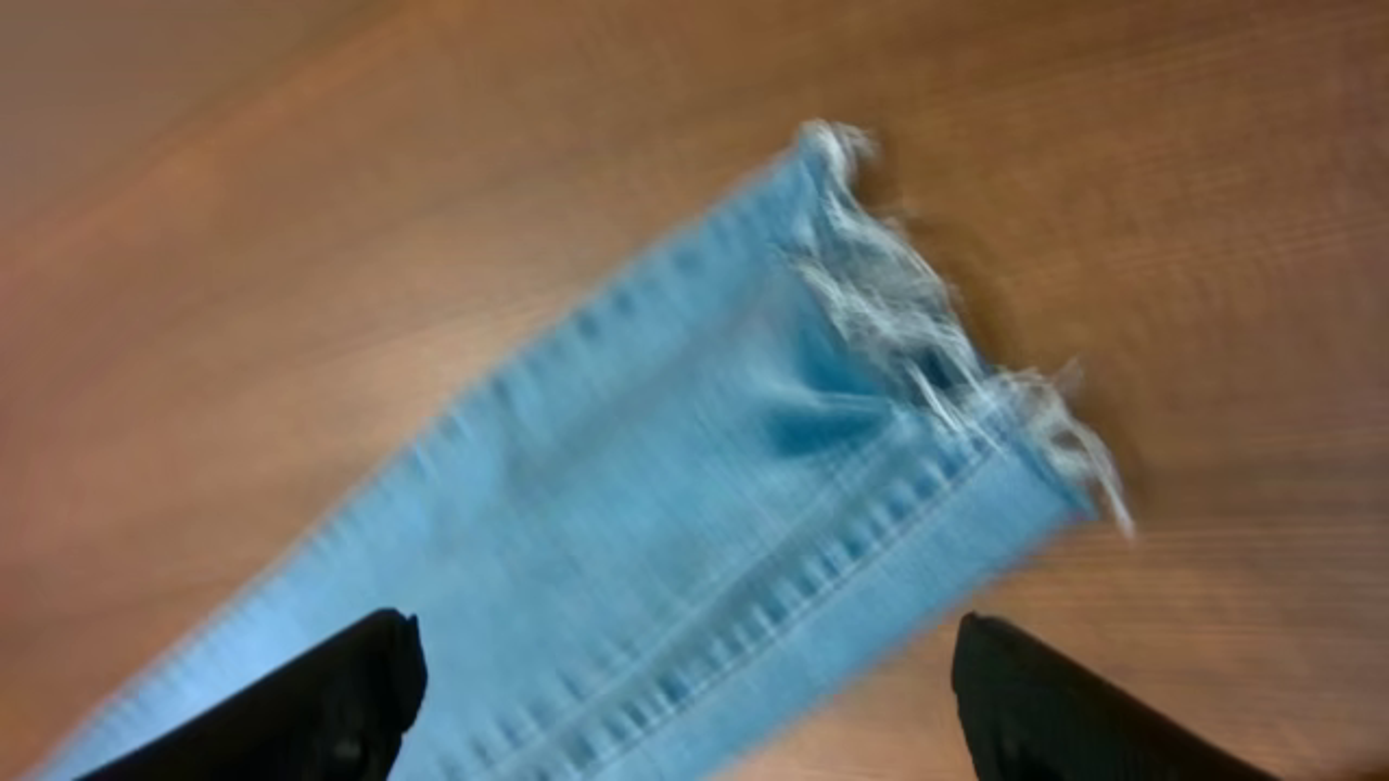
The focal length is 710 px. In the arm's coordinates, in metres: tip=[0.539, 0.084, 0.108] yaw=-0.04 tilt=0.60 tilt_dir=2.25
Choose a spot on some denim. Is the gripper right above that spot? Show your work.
Denim: at (741, 476)
Spot straight below the gripper: (860, 515)
Error right in the image ≈ -0.036 m
Error up in the image ≈ 0.010 m
Image right, in the arm's axes = (cos(yaw), sin(yaw)) = (cos(-0.04), sin(-0.04)) = (0.999, -0.040)
Image up, in the arm's axes = (-sin(yaw), cos(yaw)) = (0.040, 0.999)
Move = error right * image right + error up * image up = -0.036 * (0.999, -0.040) + 0.010 * (0.040, 0.999) = (-0.036, 0.011) m
Target = tip + move = (0.539, 0.084) + (-0.036, 0.011) = (0.503, 0.095) m
Length of the move = sqrt((-0.036)^2 + 0.011^2) = 0.038 m
Lined up (within 0.02 m)? 0.038 >= 0.02, so no
